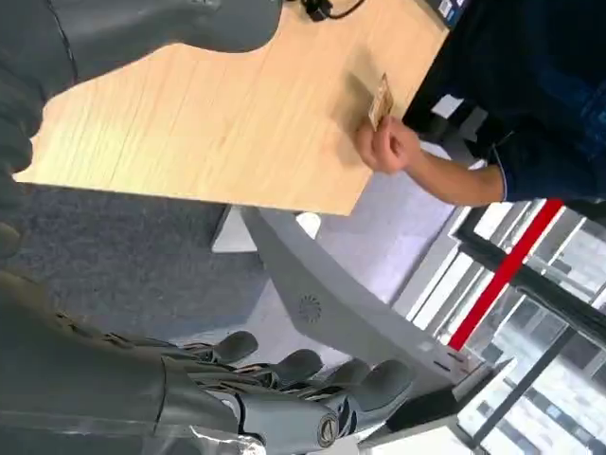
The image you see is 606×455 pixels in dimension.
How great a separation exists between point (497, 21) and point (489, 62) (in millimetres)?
65

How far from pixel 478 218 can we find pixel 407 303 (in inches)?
33.51

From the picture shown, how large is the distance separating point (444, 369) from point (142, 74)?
1000 millimetres

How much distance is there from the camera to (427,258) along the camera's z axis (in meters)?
3.21

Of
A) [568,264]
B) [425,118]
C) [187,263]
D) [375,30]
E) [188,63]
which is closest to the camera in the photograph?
[188,63]

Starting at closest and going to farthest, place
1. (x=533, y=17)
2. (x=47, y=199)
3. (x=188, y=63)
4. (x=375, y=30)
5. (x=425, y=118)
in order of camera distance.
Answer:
(x=188, y=63), (x=375, y=30), (x=533, y=17), (x=425, y=118), (x=47, y=199)

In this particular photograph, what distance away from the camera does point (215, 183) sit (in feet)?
1.42

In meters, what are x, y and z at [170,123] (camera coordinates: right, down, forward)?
(-0.116, -0.091, 0.359)

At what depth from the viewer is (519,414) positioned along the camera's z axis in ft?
9.88

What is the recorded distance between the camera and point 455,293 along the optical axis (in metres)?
3.26

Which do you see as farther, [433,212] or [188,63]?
[433,212]

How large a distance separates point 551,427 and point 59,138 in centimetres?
358.1

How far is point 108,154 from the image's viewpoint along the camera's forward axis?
1.108 ft

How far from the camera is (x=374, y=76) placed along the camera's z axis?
0.51 m

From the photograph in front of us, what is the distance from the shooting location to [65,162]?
318mm

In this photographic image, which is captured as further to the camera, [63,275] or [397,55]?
[63,275]

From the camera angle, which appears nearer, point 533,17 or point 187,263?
point 533,17

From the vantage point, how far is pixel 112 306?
4.696 ft

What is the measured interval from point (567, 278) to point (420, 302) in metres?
1.02

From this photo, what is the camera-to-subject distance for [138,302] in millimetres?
1509

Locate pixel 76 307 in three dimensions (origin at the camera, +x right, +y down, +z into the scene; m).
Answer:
(-0.750, 0.265, 1.336)

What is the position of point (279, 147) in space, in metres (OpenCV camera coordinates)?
(-0.027, -0.091, 0.468)

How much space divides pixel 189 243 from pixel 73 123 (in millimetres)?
1223
